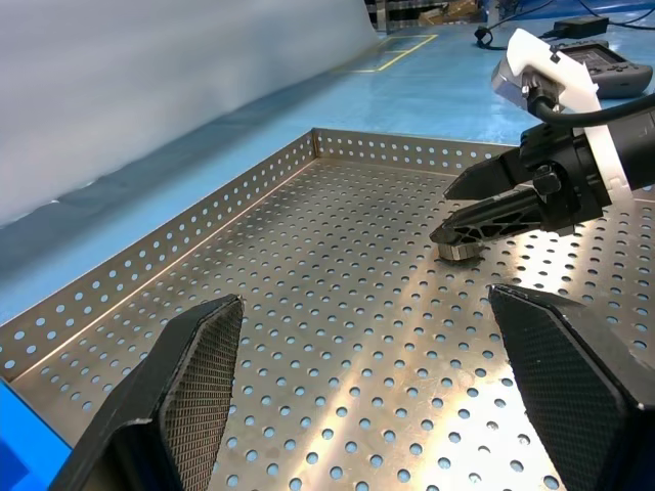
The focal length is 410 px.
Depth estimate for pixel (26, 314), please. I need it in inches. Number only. 11.4
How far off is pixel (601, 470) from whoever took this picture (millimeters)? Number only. 65
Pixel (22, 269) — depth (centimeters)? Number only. 40.3
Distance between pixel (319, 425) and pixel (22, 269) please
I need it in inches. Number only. 14.3
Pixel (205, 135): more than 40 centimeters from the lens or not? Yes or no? yes
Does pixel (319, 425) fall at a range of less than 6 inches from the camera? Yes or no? no
